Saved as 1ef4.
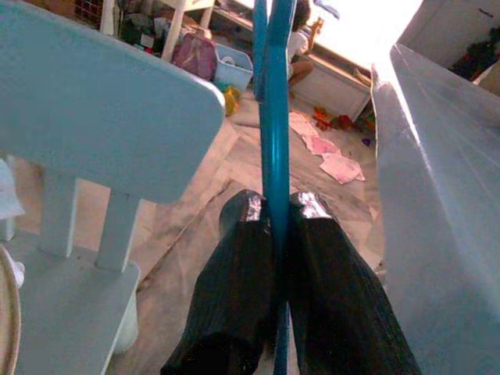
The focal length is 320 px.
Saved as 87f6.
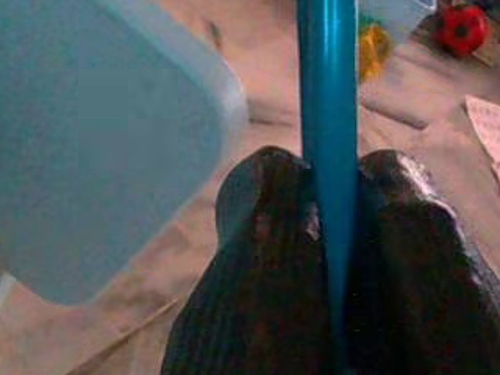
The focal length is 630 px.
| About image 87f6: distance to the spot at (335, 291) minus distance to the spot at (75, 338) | -32.0in. |
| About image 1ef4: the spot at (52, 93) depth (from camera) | 14.8in. |
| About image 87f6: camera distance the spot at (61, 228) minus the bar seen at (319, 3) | 10.5in. |
